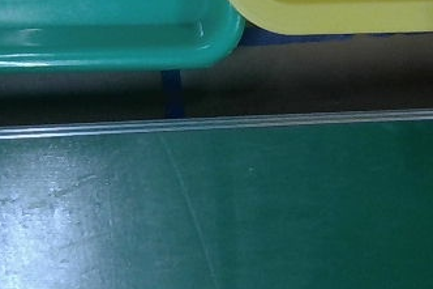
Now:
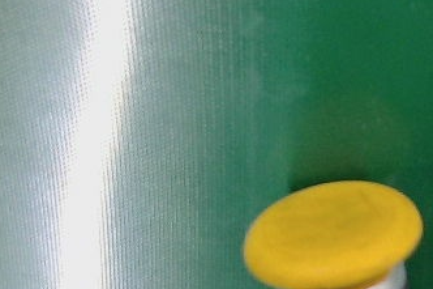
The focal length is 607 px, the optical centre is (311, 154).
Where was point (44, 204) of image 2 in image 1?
out of view
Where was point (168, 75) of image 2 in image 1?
out of view
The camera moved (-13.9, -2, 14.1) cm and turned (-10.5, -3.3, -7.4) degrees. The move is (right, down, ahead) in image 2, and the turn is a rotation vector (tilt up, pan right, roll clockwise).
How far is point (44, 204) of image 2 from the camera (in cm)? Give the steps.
Match in image 1: out of view, so can't triangulate
Depth ≈ 15.4 cm
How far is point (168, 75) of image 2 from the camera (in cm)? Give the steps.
Match in image 1: out of view, so can't triangulate
Depth ≈ 13.8 cm
